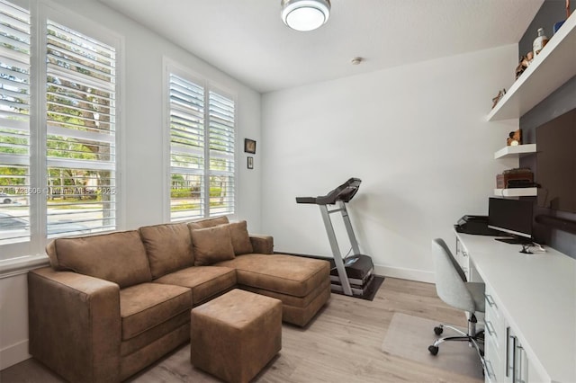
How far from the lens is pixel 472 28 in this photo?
2.84m

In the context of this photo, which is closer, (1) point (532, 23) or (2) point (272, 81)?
(1) point (532, 23)

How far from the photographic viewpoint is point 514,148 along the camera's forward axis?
2.49 m

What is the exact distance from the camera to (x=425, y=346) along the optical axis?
2.17m

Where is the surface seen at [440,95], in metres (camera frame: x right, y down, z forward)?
(2.05, -1.29, 3.53)

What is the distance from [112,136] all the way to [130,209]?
0.75 m

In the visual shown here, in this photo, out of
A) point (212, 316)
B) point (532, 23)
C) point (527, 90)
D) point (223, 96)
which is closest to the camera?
point (212, 316)

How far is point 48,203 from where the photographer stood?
7.06 ft

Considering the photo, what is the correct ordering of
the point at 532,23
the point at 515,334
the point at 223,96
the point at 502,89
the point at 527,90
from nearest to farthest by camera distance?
the point at 515,334 < the point at 527,90 < the point at 532,23 < the point at 502,89 < the point at 223,96

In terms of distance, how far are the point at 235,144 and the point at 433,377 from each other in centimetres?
373

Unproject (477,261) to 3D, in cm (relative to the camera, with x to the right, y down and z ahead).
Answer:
(130, 48, 181)

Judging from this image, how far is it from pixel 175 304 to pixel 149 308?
21 centimetres

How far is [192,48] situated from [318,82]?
78.5 inches

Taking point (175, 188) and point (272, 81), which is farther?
point (272, 81)

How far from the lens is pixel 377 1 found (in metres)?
2.42

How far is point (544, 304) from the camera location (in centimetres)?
113

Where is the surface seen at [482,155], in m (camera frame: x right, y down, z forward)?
(2.46, -0.45, 3.31)

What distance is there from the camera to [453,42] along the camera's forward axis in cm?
313

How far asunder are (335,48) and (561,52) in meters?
2.23

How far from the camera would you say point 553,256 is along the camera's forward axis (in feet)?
6.36

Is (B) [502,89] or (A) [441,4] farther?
(B) [502,89]

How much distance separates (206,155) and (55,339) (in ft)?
8.11

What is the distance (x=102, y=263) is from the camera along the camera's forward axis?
2.11 m
